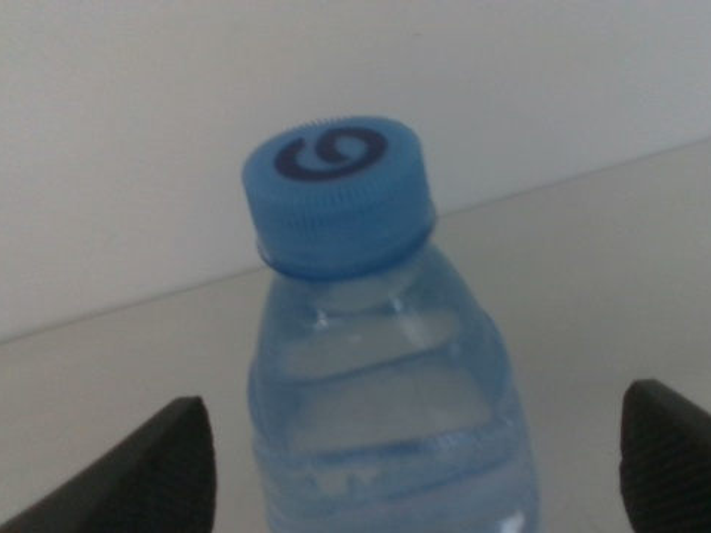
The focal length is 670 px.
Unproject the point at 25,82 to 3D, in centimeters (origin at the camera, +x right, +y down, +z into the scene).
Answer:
(-14.7, -8.3, 31.2)

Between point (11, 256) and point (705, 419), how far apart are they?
0.345 metres

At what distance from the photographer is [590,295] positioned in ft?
1.087

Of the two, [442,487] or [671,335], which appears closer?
[442,487]

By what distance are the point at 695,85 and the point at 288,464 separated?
32.2cm

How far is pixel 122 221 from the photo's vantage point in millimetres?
357

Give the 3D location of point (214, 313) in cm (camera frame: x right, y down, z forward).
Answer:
(-7.7, 2.5, 37.1)

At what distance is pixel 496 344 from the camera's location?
313mm

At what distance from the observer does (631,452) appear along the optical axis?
111 mm

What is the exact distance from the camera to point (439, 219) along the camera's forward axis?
1.301ft

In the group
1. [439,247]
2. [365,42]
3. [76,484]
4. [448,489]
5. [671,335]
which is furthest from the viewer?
[439,247]

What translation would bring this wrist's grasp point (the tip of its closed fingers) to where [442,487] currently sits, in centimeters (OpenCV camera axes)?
(2.1, 5.3, 13.4)

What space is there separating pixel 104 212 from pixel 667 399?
12.15 inches

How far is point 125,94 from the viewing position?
0.323 metres

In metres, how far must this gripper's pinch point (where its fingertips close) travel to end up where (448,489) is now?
0.145

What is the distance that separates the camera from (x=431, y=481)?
0.840 feet

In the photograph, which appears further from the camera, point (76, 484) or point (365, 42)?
point (365, 42)

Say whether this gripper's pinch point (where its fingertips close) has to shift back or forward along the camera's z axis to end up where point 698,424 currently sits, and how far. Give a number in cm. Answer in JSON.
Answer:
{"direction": "back", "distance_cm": 2.4}

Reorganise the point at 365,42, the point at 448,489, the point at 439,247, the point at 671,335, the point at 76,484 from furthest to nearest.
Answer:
the point at 439,247 → the point at 365,42 → the point at 671,335 → the point at 448,489 → the point at 76,484

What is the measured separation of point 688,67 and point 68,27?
1.091 ft

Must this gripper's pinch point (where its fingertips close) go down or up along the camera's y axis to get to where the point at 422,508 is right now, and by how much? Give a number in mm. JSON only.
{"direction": "down", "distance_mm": 58}

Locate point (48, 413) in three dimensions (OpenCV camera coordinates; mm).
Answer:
(-142, 68, 322)

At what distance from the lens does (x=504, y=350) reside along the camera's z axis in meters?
0.309

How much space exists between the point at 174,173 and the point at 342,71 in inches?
3.94

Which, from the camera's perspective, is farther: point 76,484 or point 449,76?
point 449,76

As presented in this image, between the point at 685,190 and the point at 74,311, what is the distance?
0.368 m

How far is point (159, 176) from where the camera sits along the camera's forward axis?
347 millimetres
